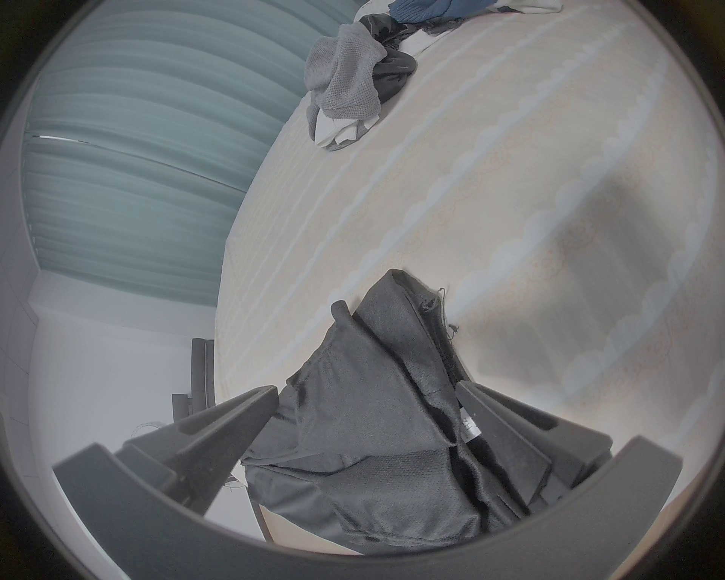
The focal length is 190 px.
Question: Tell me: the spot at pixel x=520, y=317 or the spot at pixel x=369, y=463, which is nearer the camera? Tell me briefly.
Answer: The spot at pixel x=520, y=317, I think.

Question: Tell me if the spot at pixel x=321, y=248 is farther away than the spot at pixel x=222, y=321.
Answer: no

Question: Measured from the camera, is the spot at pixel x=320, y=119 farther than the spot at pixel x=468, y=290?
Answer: yes

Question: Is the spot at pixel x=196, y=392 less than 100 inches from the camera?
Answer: yes

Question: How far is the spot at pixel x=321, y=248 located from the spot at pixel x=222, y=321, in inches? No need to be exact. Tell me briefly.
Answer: ~31 inches

